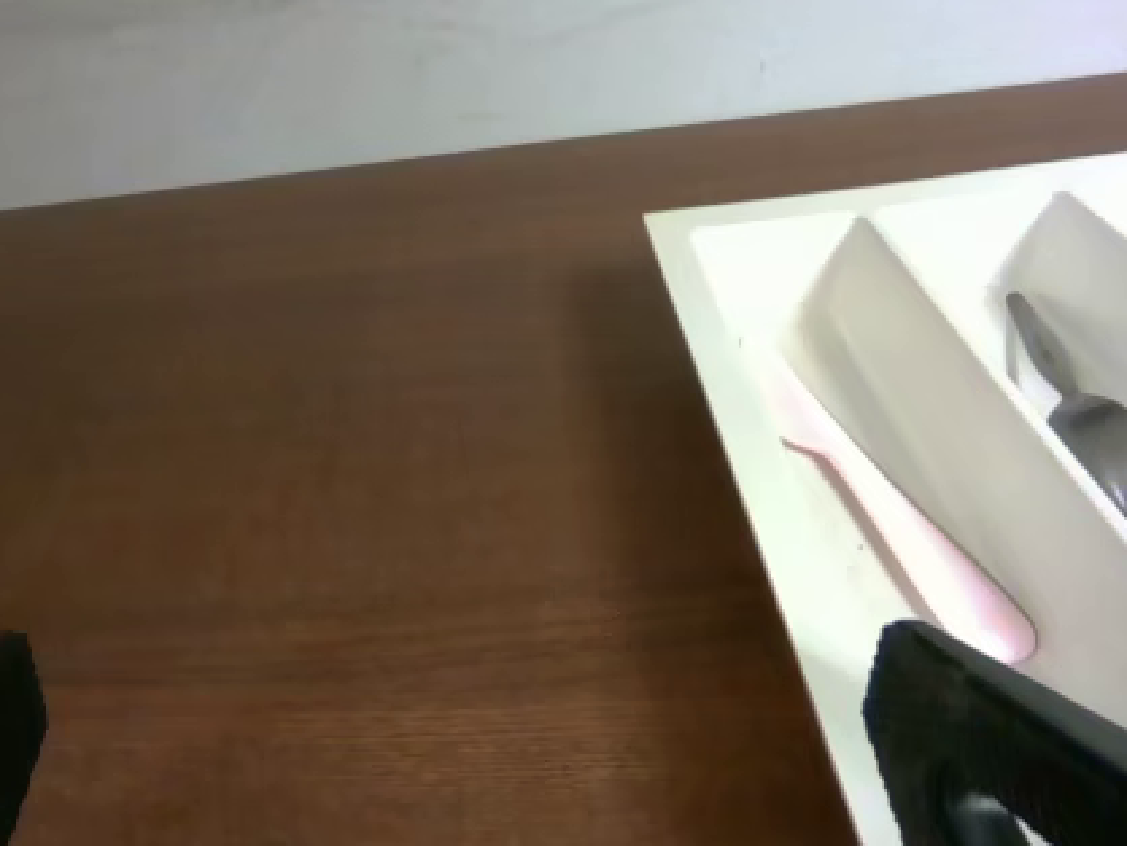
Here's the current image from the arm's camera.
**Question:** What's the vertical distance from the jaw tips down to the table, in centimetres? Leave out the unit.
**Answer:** 16.1

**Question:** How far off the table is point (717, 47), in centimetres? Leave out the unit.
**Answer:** 4.7

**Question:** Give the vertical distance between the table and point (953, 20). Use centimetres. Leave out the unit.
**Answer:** 4.6

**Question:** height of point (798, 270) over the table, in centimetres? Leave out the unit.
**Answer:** 2.5

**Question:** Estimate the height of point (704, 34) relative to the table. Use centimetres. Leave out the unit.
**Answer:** 5.7

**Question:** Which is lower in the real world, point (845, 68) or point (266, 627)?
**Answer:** point (266, 627)

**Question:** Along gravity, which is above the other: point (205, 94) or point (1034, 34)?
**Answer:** point (205, 94)

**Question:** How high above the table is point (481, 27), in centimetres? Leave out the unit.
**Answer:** 8.0

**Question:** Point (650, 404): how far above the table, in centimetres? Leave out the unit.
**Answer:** 0.0

